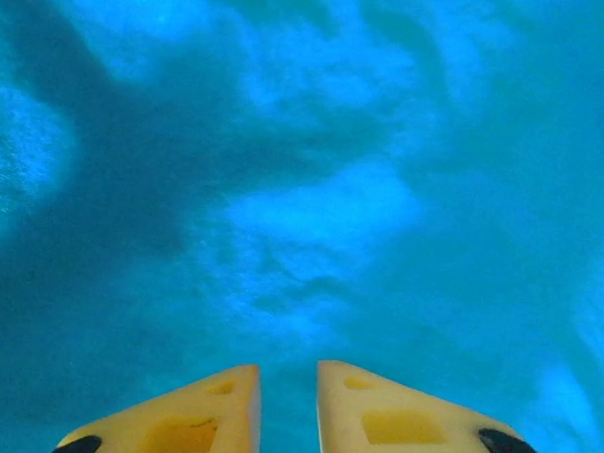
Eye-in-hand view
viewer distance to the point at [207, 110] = 14 cm
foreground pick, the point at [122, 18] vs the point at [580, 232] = the point at [122, 18]
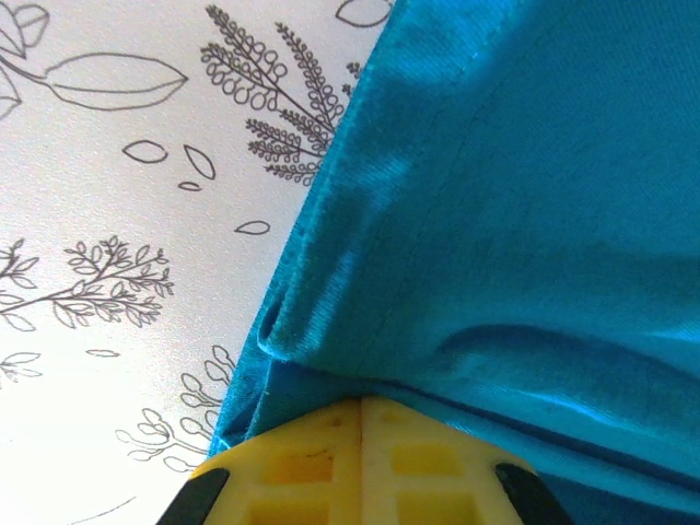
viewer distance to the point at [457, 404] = 9 cm
